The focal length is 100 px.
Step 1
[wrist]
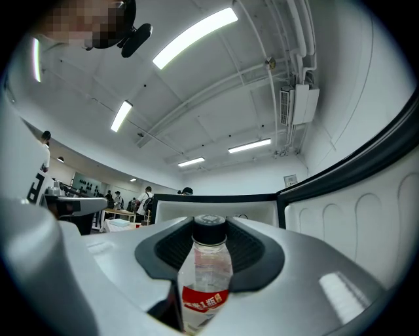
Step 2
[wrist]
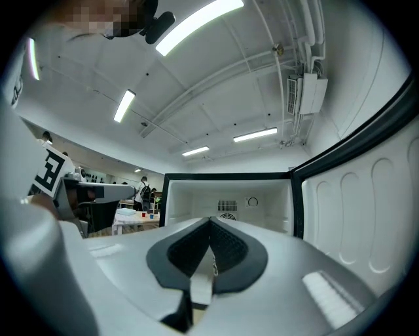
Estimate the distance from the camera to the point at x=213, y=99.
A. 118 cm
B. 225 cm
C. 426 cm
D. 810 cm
B. 225 cm
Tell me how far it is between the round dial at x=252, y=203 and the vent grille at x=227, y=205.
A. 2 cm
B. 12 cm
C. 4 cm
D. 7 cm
B. 12 cm
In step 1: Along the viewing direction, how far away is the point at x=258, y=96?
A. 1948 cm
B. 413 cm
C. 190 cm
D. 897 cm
C. 190 cm
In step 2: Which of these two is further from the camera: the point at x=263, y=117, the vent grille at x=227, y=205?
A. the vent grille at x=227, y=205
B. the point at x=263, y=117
B. the point at x=263, y=117
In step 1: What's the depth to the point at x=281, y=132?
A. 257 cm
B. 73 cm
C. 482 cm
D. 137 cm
A. 257 cm
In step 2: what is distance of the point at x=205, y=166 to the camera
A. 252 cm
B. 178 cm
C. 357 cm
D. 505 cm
D. 505 cm
